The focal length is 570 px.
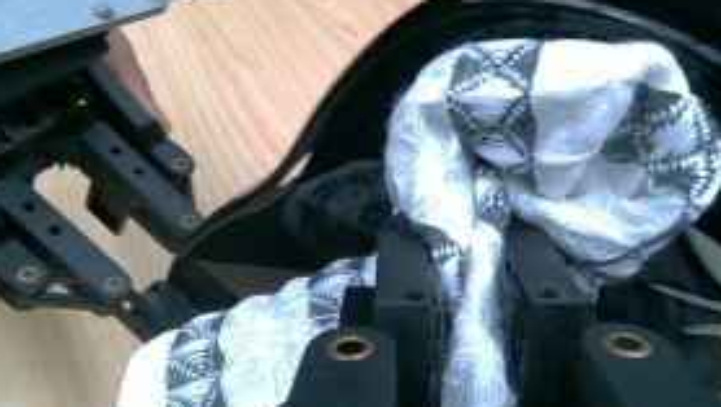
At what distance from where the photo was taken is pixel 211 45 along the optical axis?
0.433 meters

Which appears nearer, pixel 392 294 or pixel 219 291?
pixel 392 294

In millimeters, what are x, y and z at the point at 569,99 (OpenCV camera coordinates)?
(30, -15, 78)

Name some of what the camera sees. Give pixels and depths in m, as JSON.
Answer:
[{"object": "white grey-patterned cloth", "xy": [561, 151], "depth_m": 0.084}]

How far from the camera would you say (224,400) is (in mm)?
92

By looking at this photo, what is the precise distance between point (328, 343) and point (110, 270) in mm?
129

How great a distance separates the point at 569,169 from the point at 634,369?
0.034 meters

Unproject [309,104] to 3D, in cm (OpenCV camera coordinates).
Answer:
(-3.5, -7.0, 40.8)

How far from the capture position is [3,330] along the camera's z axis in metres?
0.297

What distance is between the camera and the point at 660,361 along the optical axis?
0.062m

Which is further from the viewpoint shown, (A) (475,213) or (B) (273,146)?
(B) (273,146)

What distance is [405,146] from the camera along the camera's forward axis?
3.44 inches

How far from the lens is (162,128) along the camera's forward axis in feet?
0.669

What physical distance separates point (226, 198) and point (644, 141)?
30.1cm

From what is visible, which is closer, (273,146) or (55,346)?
(55,346)

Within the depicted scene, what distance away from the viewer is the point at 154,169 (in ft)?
0.646

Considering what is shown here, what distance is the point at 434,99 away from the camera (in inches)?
3.30
